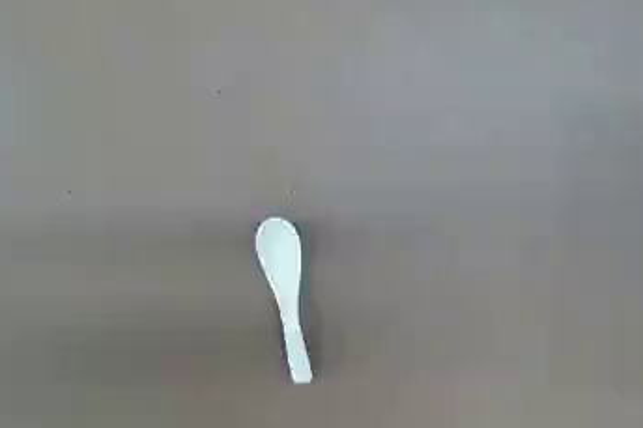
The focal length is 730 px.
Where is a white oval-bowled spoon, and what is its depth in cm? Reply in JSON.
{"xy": [277, 243], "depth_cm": 60.2}
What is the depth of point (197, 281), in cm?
62.1
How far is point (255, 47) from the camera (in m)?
0.59
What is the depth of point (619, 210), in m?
0.61
